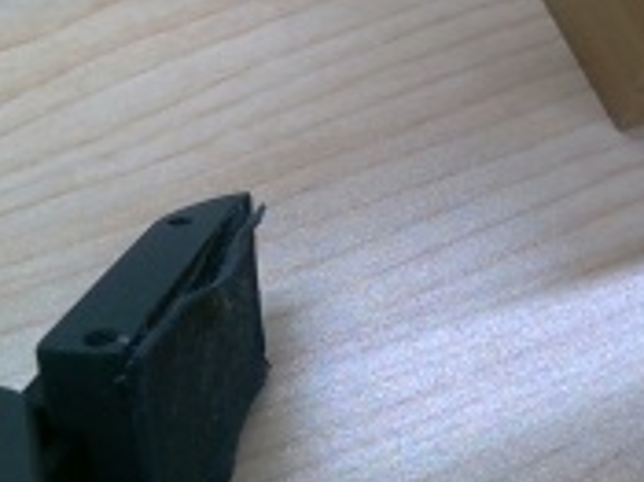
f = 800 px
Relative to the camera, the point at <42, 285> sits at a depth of 11.5 cm.
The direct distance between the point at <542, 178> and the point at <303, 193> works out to 3.5 cm.
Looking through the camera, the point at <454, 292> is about 10.8 cm away.
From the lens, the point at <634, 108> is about 11.2 cm away.
